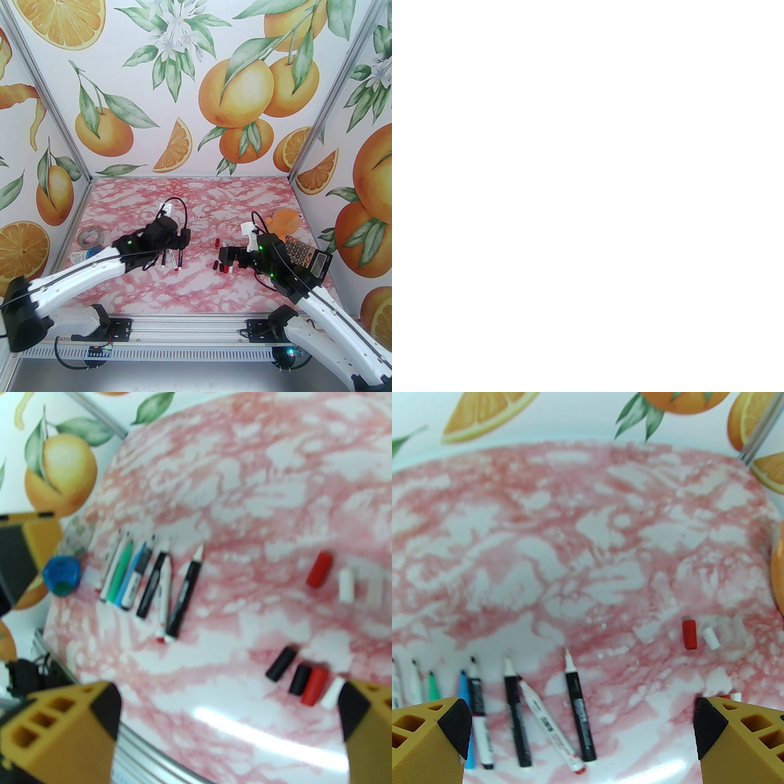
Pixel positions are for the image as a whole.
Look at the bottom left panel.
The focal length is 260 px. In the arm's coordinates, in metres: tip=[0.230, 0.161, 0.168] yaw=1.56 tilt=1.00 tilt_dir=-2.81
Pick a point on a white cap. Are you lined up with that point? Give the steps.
White cap: at (345, 585)
Going straight down, the gripper lands at: (310, 690)
Error right in the image: about 0.047 m
Error up in the image: about 0.096 m
Image right, in the arm's axes = (cos(yaw), sin(yaw)) = (cos(1.56), sin(1.56)) = (0.011, 1.000)
Image up, in the arm's axes = (-sin(yaw), cos(yaw)) = (-1.000, 0.011)
Move = error right * image right + error up * image up = 0.047 * (0.011, 1.000) + 0.096 * (-1.000, 0.011) = (-0.095, 0.048) m
Target = tip + move = (0.230, 0.161) + (-0.095, 0.048) = (0.135, 0.209) m
Distance to move = sqrt((-0.095)^2 + 0.048^2) = 0.106 m
Lined up (within 0.02 m)? 0.106 >= 0.02, so no
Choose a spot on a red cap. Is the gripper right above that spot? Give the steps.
Red cap: at (319, 569)
Going straight down, the gripper lands at: (310, 690)
Error right in the image: about 0.023 m
Error up in the image: about 0.119 m
Image right, in the arm's axes = (cos(yaw), sin(yaw)) = (cos(1.56), sin(1.56)) = (0.011, 1.000)
Image up, in the arm's axes = (-sin(yaw), cos(yaw)) = (-1.000, 0.011)
Move = error right * image right + error up * image up = 0.023 * (0.011, 1.000) + 0.119 * (-1.000, 0.011) = (-0.119, 0.024) m
Target = tip + move = (0.230, 0.161) + (-0.119, 0.024) = (0.111, 0.185) m
Distance to move = sqrt((-0.119)^2 + 0.024^2) = 0.121 m
Lined up (within 0.02 m)? 0.121 >= 0.02, so no
